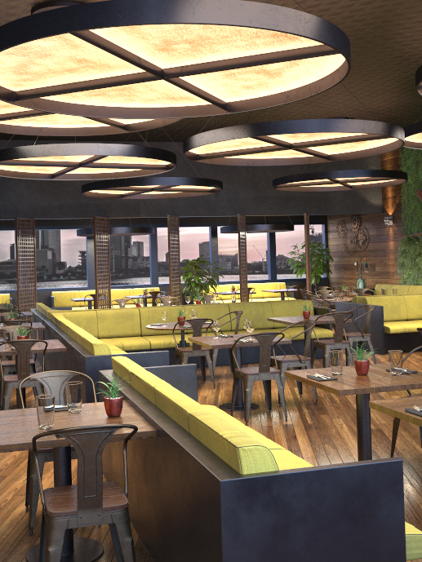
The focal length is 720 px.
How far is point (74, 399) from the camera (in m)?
4.282
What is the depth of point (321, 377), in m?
5.285
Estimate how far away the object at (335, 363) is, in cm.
538.7
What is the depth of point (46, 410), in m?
3.868
